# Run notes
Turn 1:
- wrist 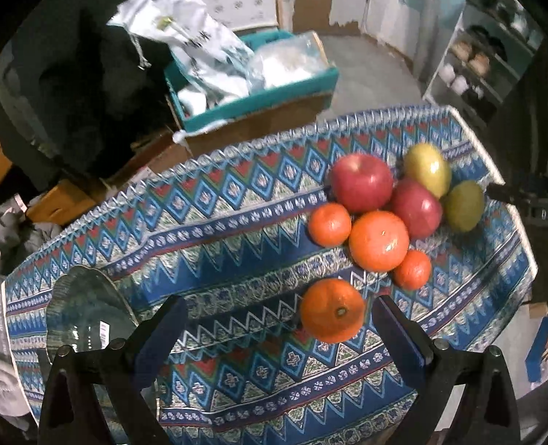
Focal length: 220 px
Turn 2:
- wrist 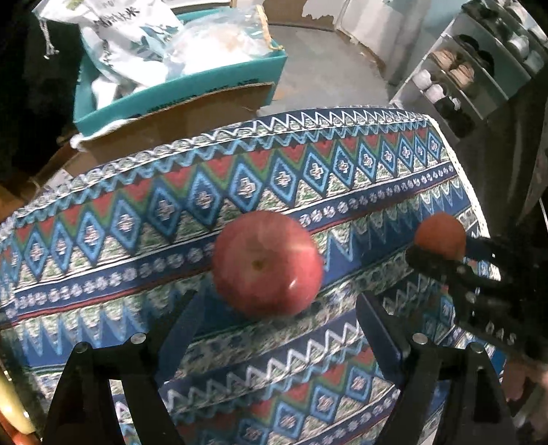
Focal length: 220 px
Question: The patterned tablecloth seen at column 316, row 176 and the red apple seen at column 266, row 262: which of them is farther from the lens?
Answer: patterned tablecloth

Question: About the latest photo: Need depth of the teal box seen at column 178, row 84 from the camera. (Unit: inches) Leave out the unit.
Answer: 9.8

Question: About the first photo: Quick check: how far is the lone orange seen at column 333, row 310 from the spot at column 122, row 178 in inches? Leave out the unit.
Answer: 29.5

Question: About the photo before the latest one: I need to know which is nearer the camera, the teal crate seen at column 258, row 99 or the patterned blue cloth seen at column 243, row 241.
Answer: patterned blue cloth

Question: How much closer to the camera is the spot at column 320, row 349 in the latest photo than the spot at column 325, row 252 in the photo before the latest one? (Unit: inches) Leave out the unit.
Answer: 3.3

